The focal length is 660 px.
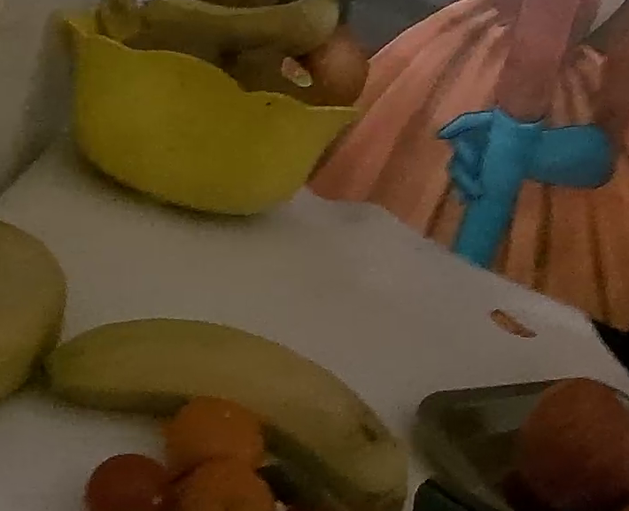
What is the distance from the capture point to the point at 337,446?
0.227 metres

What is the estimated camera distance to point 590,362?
0.499 meters

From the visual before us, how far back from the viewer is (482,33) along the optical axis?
30.78 inches

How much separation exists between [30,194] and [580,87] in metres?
0.722

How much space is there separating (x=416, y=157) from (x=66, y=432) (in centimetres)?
69.3

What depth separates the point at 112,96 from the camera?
0.380 m

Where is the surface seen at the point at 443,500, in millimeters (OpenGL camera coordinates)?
(28, -49, -127)

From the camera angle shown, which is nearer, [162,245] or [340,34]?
[162,245]

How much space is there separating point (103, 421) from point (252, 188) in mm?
229

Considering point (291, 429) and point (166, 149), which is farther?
point (166, 149)

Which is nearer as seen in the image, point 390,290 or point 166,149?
point 166,149

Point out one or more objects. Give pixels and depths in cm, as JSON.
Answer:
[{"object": "yellow plastic bowl", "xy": [196, 140], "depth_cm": 38.1}, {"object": "red apple", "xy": [586, 445], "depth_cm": 25.8}, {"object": "white printed tablecloth", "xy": [249, 282], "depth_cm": 37.5}, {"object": "metal tray", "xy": [462, 423], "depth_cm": 31.0}, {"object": "long yellow banana", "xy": [222, 388], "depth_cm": 22.5}]

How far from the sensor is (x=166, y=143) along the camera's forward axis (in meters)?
0.385

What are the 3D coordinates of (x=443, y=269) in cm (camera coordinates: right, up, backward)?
(10.8, -1.1, -54.9)

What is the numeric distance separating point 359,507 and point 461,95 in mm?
676

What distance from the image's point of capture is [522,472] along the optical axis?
0.283 metres

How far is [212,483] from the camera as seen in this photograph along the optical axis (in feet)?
0.584

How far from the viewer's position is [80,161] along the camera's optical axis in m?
0.442
